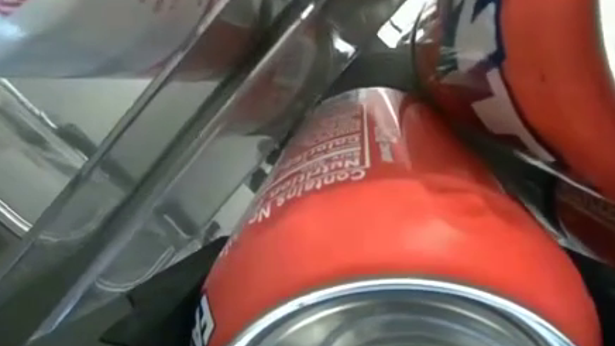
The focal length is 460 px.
- Report the depth value at the point at (425, 0).
- 0.155 m
- Estimate the distance between the camera and the point at (186, 212).
- 0.191 m
- Tell me the distance between the camera and the point at (350, 167).
- 0.075 m
- depth of the point at (75, 54)
- 0.088 m
- What depth would a depth sensor at the camera report for the point at (442, 270)?
- 0.057 m
- Can you tell how far the point at (518, 246) is from the camera?
- 0.061 m
